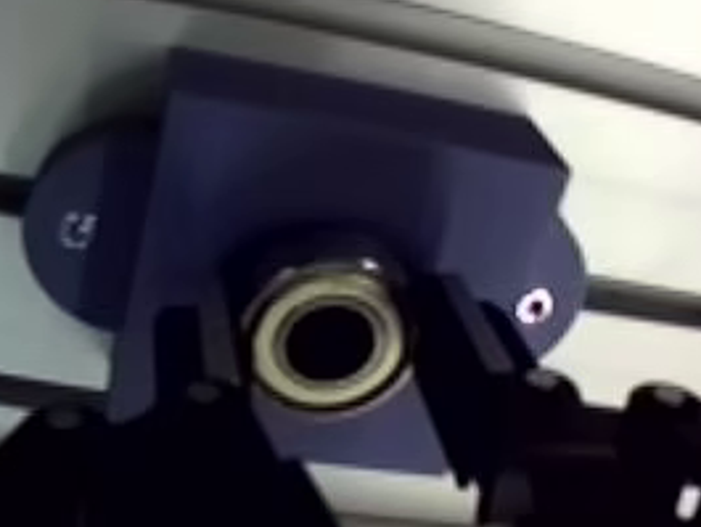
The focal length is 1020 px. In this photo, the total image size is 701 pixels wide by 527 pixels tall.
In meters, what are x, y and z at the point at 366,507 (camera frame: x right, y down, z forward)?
(0.005, 0.062, 0.254)

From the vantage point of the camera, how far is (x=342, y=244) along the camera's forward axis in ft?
0.584

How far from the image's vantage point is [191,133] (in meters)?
0.169

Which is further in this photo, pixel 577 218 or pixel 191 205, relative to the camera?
pixel 577 218

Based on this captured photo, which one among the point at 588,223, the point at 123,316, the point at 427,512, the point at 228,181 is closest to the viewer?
the point at 228,181

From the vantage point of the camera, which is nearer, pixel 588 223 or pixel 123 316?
pixel 123 316

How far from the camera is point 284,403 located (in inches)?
7.13

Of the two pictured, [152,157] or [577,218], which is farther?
[577,218]

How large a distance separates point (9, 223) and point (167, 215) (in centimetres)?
4.4

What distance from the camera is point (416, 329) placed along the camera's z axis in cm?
18.1

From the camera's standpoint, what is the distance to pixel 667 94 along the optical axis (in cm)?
21.5

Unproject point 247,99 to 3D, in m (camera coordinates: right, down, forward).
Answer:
(-0.017, -0.028, 0.171)

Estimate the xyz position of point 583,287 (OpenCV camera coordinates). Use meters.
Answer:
(0.051, 0.005, 0.217)

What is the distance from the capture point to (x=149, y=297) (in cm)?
18.3

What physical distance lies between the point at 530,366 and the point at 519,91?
69 millimetres

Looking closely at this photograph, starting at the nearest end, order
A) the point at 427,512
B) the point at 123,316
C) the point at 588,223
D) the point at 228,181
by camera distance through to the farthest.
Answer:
the point at 228,181 < the point at 123,316 < the point at 588,223 < the point at 427,512

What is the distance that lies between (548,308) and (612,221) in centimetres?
2.5

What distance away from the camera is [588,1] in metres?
0.194

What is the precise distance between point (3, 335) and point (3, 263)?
0.018m

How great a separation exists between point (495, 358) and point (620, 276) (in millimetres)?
88

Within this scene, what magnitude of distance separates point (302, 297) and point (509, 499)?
0.060 metres

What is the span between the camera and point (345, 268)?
175mm

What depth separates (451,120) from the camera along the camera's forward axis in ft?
0.624
